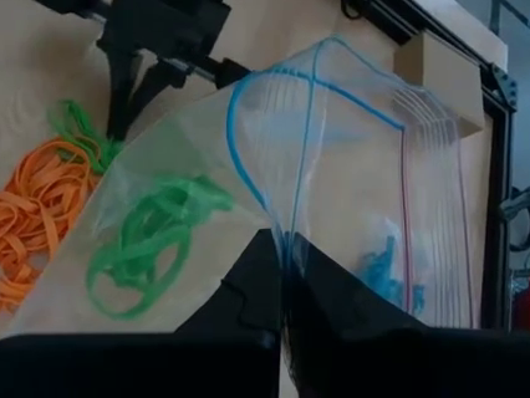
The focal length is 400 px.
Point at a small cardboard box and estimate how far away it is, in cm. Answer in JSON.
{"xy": [433, 66], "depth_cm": 50.0}
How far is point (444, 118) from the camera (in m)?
0.508
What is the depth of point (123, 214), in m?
0.319
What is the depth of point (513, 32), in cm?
257.9
